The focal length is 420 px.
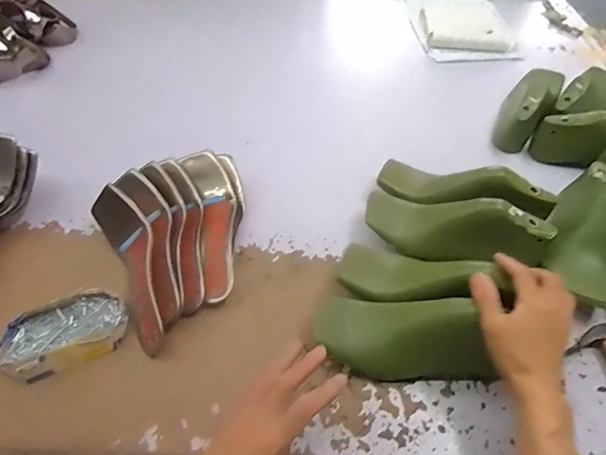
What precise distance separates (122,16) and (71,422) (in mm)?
985

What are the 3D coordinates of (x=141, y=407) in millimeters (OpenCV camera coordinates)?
(-187, 208, 480)

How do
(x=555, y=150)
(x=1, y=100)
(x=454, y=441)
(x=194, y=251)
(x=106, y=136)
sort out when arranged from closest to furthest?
1. (x=454, y=441)
2. (x=194, y=251)
3. (x=555, y=150)
4. (x=1, y=100)
5. (x=106, y=136)

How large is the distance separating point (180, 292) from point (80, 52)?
88.4 centimetres

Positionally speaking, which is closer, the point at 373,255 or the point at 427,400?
the point at 427,400

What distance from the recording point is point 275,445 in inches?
13.44

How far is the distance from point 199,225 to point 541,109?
61.2 centimetres

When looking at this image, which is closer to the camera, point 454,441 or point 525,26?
point 454,441

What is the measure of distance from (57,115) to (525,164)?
1142 millimetres

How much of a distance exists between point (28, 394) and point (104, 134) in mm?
962

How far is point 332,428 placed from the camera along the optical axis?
1.415 feet

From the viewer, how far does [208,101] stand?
131.5cm

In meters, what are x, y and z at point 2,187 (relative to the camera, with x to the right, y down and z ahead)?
(-0.404, -0.054, 0.560)

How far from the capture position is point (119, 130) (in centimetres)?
126.1

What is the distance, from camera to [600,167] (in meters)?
0.60

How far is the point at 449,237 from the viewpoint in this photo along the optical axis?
540mm

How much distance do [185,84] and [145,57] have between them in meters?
0.14

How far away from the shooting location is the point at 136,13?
107.8 cm

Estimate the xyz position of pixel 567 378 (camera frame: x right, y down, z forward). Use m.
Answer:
(0.302, 0.172, 0.475)

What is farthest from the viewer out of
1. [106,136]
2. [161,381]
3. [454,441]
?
[106,136]

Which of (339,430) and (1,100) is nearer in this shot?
(339,430)

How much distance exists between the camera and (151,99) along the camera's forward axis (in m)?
1.25

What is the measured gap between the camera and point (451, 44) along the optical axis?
941 mm
